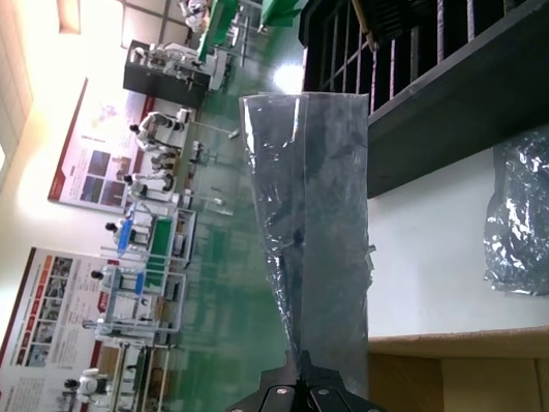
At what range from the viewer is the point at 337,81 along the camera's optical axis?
24.20 inches

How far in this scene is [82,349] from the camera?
5702 mm

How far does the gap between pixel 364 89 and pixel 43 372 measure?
6.403 metres

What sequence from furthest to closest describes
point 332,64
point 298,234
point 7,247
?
point 7,247 > point 332,64 > point 298,234

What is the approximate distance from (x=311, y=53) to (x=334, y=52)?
5.1cm

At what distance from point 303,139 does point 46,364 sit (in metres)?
6.570

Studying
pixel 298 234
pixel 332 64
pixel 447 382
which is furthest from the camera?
pixel 332 64

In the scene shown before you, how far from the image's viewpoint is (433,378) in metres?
0.432

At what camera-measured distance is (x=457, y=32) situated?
1.385ft

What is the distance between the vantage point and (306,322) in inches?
6.35

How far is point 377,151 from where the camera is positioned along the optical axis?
495 millimetres

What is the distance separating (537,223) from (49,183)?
7149mm

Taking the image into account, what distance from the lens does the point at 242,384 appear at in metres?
2.983

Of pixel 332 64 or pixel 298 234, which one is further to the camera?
pixel 332 64

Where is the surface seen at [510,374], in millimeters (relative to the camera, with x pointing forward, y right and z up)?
(369, 221, -157)

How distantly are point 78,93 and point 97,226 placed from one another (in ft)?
7.592

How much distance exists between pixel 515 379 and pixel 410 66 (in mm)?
340

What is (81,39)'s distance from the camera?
6.978m

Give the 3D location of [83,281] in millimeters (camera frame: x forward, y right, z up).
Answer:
(5934, -2795, -1097)

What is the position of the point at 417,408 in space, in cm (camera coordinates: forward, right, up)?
(41.2, 14.9, -21.1)

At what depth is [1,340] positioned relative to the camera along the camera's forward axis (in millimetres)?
5482

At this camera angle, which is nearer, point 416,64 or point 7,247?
point 416,64
